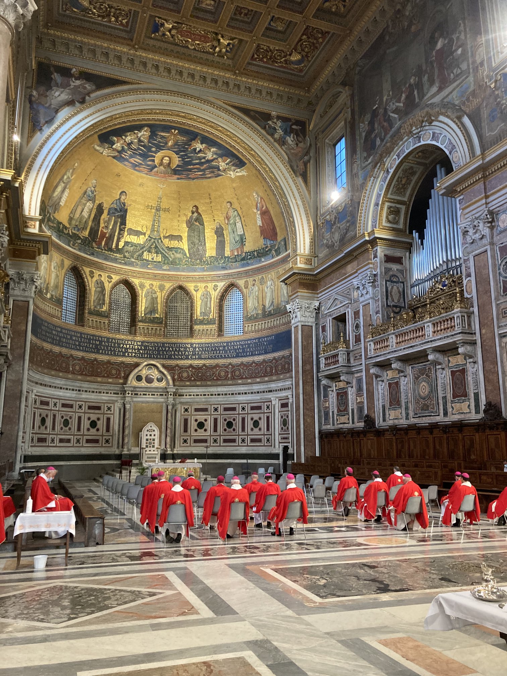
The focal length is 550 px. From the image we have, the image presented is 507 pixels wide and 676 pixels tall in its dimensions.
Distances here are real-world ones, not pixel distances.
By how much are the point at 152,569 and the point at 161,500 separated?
3332 mm

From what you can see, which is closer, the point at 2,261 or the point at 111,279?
the point at 2,261

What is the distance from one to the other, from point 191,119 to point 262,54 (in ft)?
15.5

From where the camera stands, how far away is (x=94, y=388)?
1192 inches

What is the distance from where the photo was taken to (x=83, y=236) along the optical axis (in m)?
30.9

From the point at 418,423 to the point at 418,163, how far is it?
10.6m

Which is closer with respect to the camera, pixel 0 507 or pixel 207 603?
pixel 207 603

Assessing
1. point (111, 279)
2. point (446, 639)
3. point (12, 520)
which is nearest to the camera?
point (446, 639)

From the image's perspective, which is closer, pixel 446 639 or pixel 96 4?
pixel 446 639

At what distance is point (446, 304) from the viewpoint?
1812 centimetres

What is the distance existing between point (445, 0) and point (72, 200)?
1981cm

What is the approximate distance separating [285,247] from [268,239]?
163 centimetres

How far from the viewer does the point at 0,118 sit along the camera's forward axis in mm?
13047

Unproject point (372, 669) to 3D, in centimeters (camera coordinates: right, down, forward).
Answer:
(102, 286, 476)

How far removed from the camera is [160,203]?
33.2 m

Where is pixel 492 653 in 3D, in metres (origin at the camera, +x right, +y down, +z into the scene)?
(2.19, 2.89, 5.05)

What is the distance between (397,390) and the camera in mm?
21328

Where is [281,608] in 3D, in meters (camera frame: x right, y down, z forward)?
(0.34, 3.26, 6.66)

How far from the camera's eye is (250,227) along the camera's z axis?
32.6 metres

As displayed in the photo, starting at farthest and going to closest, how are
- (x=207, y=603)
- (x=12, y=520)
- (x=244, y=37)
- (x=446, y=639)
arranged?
(x=244, y=37) → (x=12, y=520) → (x=207, y=603) → (x=446, y=639)

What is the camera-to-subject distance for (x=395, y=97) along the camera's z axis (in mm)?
22797

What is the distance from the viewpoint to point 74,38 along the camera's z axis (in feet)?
82.7

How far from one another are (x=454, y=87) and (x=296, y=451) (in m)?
16.9
